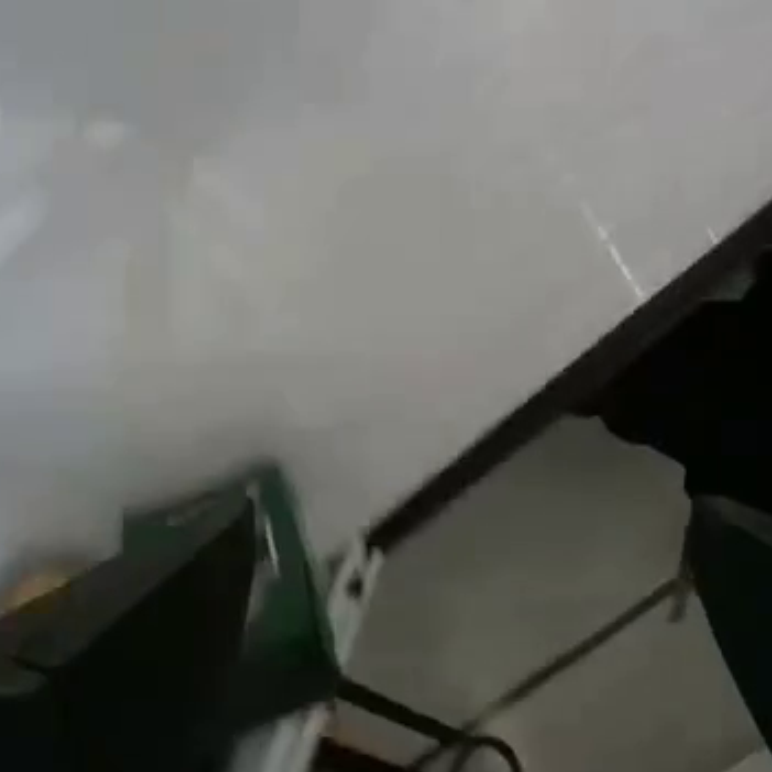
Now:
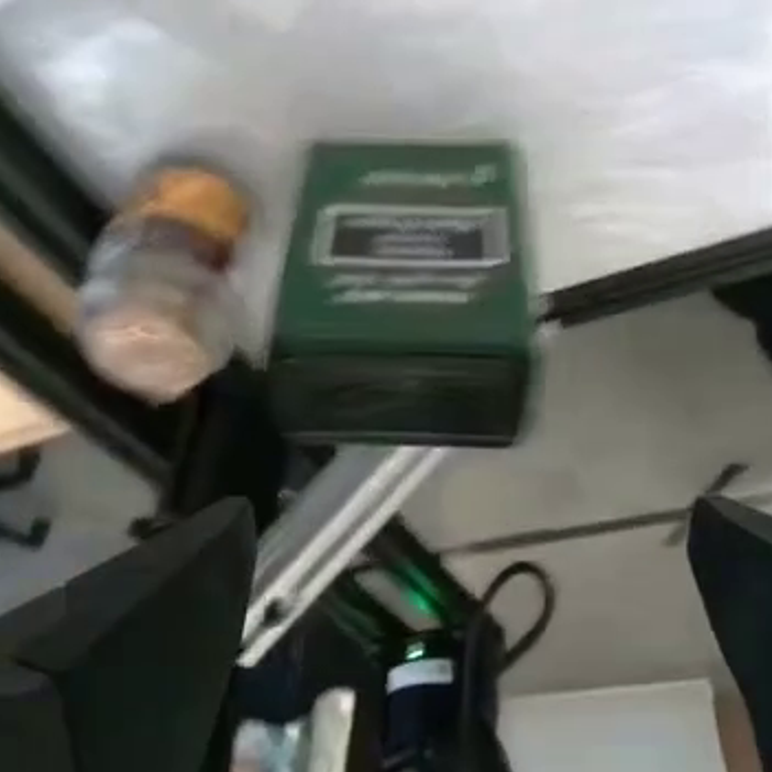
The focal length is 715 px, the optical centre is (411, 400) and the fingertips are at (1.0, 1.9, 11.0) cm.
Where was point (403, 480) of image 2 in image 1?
[305, 728]
